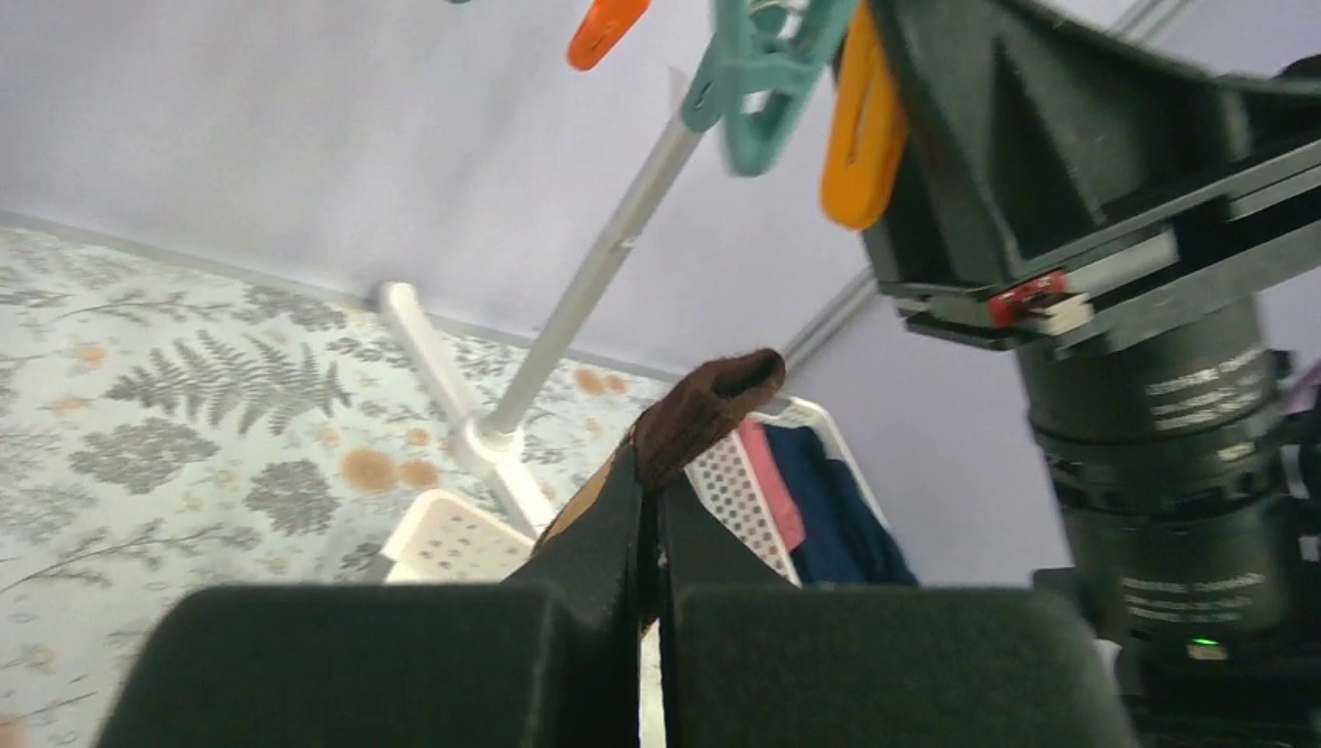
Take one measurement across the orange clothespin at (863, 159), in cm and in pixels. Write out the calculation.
Actual size ≈ 4.1 cm
Edges: (852, 227), (882, 49)
Size in pixels = sqrt((882 - 852)^2 + (227 - 49)^2) = 181 px
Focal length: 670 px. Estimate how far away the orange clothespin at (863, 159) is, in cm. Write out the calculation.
Distance = focal length * actual size / size in pixels = 670 * 4.1 / 181 = 15.2 cm
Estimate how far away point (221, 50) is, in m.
0.46
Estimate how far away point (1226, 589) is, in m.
0.17
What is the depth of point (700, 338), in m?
0.88
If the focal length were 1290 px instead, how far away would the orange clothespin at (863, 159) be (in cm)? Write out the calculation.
Distance = focal length * actual size / size in pixels = 1290 * 4.1 / 181 = 29.2 cm
